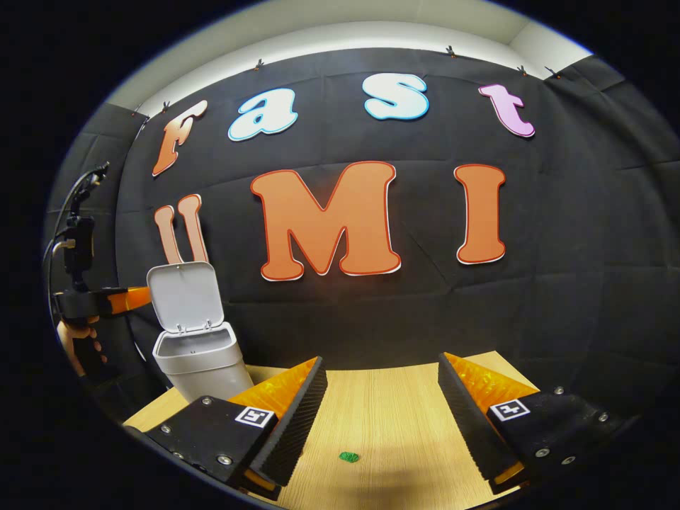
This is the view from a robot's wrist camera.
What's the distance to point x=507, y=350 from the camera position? Approximately 56.8 cm.
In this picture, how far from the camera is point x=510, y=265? Approximately 52.1 cm.
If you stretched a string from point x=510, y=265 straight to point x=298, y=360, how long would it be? Approximately 72.4 cm.
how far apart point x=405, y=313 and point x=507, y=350 Approximately 45.6 cm.
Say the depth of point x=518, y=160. Approximately 48.3 cm.
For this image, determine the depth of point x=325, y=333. Approximately 59.8 cm.
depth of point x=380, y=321 Approximately 57.9 cm.
